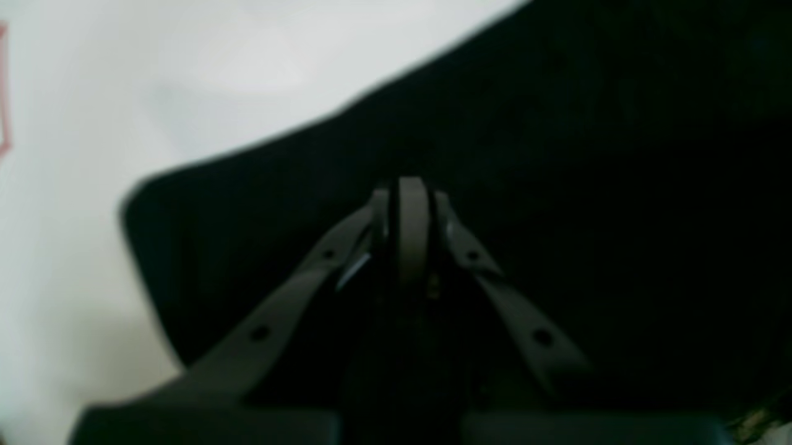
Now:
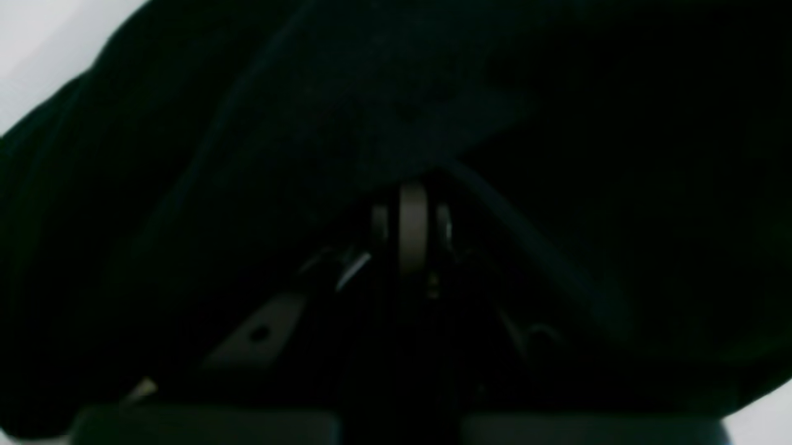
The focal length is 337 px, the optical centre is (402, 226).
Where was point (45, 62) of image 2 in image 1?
[229, 64]
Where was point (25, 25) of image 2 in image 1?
[218, 44]
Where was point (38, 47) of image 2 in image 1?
[225, 56]
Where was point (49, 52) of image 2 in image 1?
[232, 58]
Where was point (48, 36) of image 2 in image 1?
[231, 49]
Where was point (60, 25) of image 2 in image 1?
[239, 42]
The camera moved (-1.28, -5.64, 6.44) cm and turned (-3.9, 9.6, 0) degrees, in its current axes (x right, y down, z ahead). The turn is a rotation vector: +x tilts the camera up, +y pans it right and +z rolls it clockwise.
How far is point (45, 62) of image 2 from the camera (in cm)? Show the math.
In image 1: (229, 64)
Lens distortion: too large to triangulate
Estimated depth ~ 11.9 cm
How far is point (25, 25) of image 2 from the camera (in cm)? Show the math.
In image 1: (218, 44)
Lens distortion: too large to triangulate
Estimated depth ~ 11.9 cm
